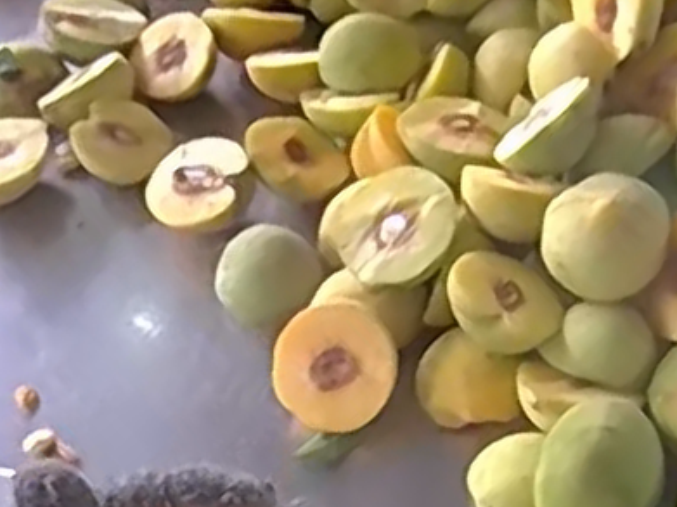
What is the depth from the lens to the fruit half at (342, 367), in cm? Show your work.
Opposite edges: (334, 299), (334, 434)
True size across the view: about 6.7 cm
Size in the image = 434 - 299 = 135 px
Focal length: about 1120 px
Depth = focal length * true size / size in the image = 1120 * 6.7 / 135 = 55.6 cm
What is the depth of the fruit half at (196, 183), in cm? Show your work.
Opposite edges: (144, 189), (240, 189)
True size across the view: about 5.6 cm
Size in the image = 240 - 144 = 96 px
Depth = focal length * true size / size in the image = 1120 * 5.6 / 96 = 65.3 cm
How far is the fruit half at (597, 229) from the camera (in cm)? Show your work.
Opposite edges: (540, 237), (669, 237)
True size across the view: about 6.3 cm
Size in the image = 669 - 540 = 129 px
Depth = focal length * true size / size in the image = 1120 * 6.3 / 129 = 54.7 cm
